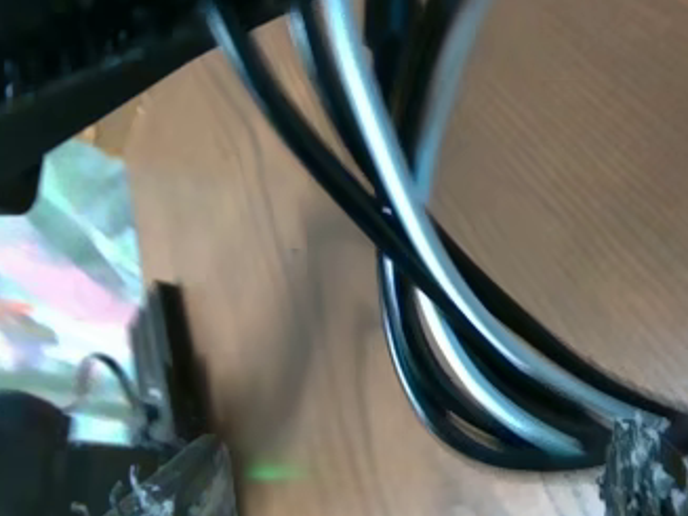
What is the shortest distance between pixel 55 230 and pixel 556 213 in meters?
0.849

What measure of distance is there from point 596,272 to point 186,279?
1.394ft

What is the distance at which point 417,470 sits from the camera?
0.317 m

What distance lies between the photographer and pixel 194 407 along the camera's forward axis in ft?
1.684

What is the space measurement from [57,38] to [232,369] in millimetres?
429

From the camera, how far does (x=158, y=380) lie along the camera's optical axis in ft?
1.748

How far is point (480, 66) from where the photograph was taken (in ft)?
1.165

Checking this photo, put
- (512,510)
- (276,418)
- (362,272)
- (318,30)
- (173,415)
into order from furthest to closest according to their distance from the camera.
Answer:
(173,415), (276,418), (362,272), (512,510), (318,30)

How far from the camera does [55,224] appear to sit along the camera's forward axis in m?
0.974

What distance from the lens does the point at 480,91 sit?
1.148 feet

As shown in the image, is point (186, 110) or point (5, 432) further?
point (186, 110)

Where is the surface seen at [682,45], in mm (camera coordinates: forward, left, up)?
(256, -133, 83)

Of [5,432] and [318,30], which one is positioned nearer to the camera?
[318,30]

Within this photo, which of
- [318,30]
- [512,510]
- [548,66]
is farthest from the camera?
[548,66]

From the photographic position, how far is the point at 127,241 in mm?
1022

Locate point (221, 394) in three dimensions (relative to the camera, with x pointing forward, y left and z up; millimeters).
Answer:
(500, 86, -98)

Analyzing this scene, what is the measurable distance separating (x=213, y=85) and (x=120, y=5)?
63.4 centimetres

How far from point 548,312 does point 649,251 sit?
0.164 feet

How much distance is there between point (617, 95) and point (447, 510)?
19.2cm

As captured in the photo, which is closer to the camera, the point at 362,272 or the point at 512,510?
the point at 512,510

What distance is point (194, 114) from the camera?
0.711 metres

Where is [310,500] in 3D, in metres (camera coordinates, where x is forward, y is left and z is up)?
(0.380, 0.018, -0.134)

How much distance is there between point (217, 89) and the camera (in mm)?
679
